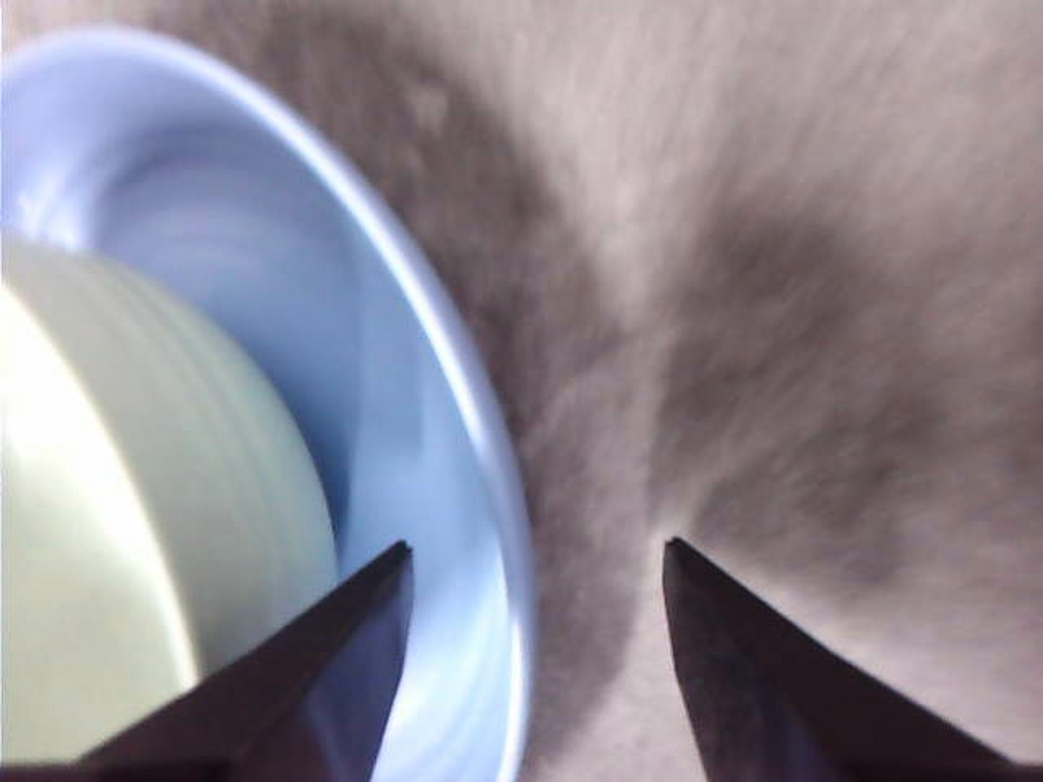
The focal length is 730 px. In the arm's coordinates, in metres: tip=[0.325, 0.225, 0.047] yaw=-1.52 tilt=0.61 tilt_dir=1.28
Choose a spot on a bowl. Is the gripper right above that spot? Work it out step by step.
Bowl: at (168, 536)
Where the gripper would land: (597, 529)
Error right in the image: about -0.029 m
Error up in the image: about 0.014 m
Image right, in the arm's axes = (cos(yaw), sin(yaw)) = (cos(-1.52), sin(-1.52)) = (0.051, -0.999)
Image up, in the arm's axes = (-sin(yaw), cos(yaw)) = (0.999, 0.051)
Move = error right * image right + error up * image up = -0.029 * (0.051, -0.999) + 0.014 * (0.999, 0.051) = (0.013, 0.030) m
Target = tip + move = (0.325, 0.225) + (0.013, 0.030) = (0.338, 0.255) m
Length of the move = sqrt(0.013^2 + 0.030^2) = 0.033 m
Lined up (within 0.02 m)? 0.033 >= 0.02, so no
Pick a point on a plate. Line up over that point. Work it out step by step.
Plate: at (150, 158)
Where the gripper would land: (597, 529)
Error right in the image: about -0.103 m
Error up in the image: about 0.071 m
Image right, in the arm's axes = (cos(yaw), sin(yaw)) = (cos(-1.52), sin(-1.52)) = (0.051, -0.999)
Image up, in the arm's axes = (-sin(yaw), cos(yaw)) = (0.999, 0.051)
Move = error right * image right + error up * image up = -0.103 * (0.051, -0.999) + 0.071 * (0.999, 0.051) = (0.066, 0.107) m
Target = tip + move = (0.325, 0.225) + (0.066, 0.107) = (0.391, 0.332) m
Length of the move = sqrt(0.066^2 + 0.107^2) = 0.126 m
Lined up before the move (within 0.02 m)? 0.126 >= 0.02, so no
